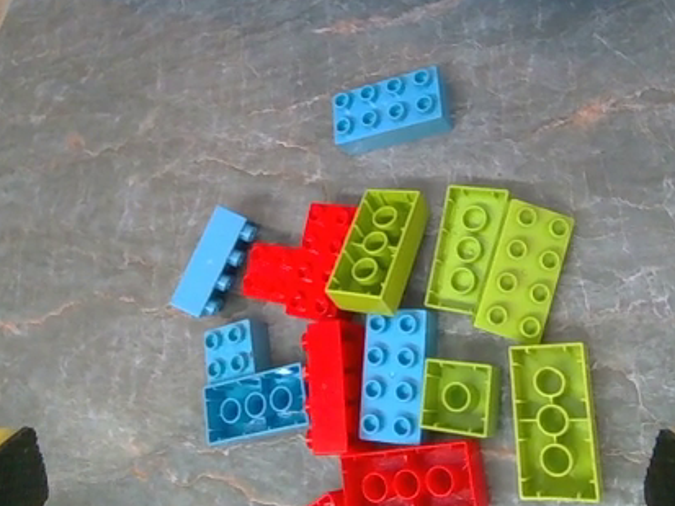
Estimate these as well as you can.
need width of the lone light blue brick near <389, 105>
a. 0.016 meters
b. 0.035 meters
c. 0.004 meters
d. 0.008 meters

b

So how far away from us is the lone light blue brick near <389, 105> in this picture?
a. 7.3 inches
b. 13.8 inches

b

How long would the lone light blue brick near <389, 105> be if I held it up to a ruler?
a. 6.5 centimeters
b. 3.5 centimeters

a

